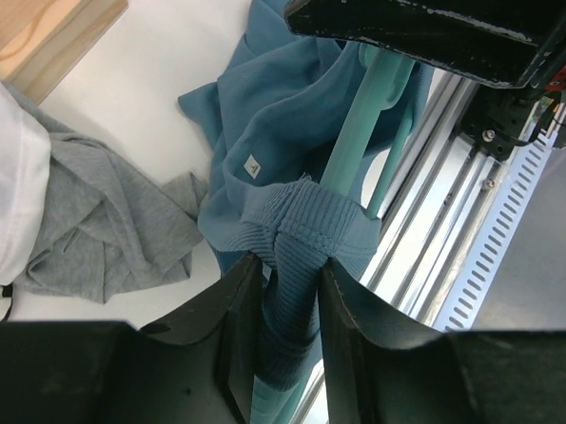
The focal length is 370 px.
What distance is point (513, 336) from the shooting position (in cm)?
3.3

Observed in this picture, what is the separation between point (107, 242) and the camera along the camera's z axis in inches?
12.12

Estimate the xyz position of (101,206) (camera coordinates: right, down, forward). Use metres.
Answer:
(-0.145, -0.004, 0.296)

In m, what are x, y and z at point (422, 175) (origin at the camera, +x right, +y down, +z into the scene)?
(0.148, -0.039, 0.391)

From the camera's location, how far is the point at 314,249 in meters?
0.123

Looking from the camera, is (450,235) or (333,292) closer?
(333,292)

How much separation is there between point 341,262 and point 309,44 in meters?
0.249

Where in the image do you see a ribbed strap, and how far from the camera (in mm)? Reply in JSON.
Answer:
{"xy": [305, 225], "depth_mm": 122}

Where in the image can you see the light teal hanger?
[360,133]

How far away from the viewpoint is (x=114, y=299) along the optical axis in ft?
1.029

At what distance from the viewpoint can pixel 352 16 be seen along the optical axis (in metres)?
0.115

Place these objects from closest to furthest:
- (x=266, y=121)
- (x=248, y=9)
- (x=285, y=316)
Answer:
(x=285, y=316) < (x=266, y=121) < (x=248, y=9)

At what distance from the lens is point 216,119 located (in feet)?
1.099

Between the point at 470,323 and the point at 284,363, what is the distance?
0.320m

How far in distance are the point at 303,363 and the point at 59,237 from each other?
0.743 feet

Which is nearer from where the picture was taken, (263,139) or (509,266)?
(263,139)

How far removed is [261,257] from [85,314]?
0.243m

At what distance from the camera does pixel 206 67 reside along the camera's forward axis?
0.360 metres

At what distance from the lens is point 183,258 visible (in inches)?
12.82
